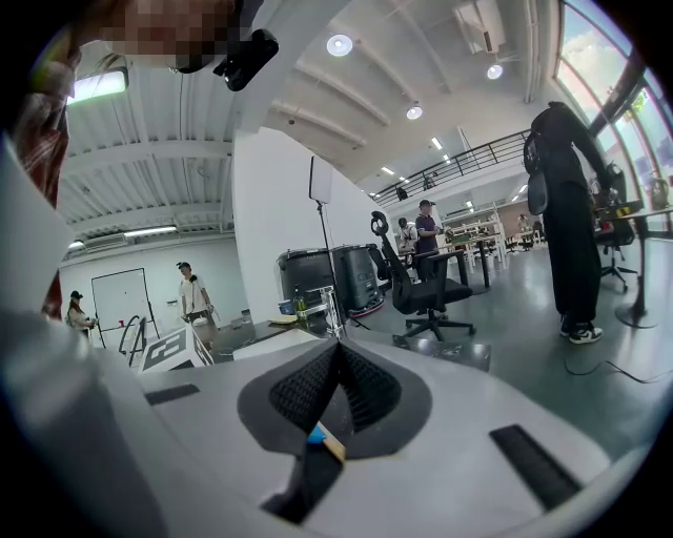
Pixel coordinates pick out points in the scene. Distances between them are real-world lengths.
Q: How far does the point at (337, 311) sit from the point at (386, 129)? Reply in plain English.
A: Straight line: 7.39 metres.
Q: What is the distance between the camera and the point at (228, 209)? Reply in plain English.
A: Approximately 2.74 metres.
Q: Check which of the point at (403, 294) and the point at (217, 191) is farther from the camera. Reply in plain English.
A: The point at (217, 191) sits farther back.
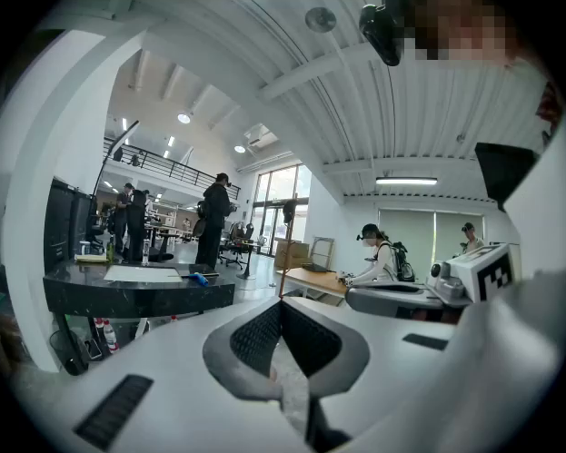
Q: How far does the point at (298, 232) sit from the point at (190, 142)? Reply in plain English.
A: Straight line: 6.37 metres.
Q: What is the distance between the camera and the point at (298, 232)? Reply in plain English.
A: Approximately 5.34 metres.
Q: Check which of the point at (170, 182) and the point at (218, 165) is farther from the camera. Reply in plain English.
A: The point at (218, 165) sits farther back.
